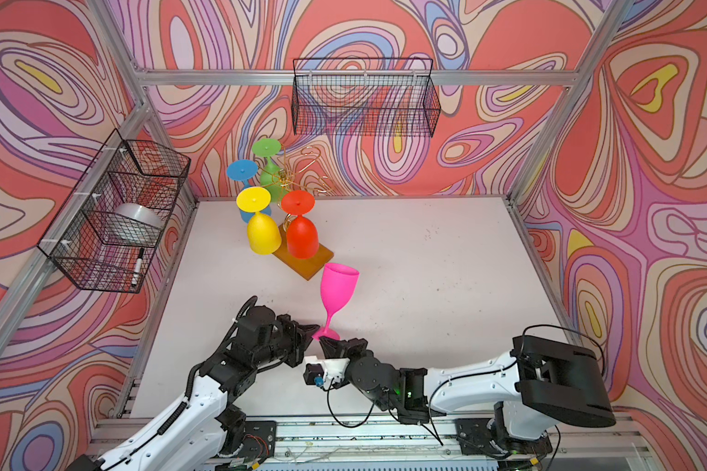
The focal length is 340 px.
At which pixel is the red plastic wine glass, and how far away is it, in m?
(302, 241), 0.846 m
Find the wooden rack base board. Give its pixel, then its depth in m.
(308, 268), 1.027 m
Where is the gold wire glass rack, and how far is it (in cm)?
(284, 180), 83.8 cm
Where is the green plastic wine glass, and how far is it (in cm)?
(270, 178), 83.8 cm
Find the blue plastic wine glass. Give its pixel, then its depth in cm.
(243, 170), 82.4 cm
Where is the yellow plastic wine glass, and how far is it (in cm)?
(264, 236), 82.8 cm
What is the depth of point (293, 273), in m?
1.034
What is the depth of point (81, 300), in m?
0.743
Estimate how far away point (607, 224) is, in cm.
83.6
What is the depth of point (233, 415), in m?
0.659
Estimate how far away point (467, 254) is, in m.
1.079
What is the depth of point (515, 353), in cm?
47.7
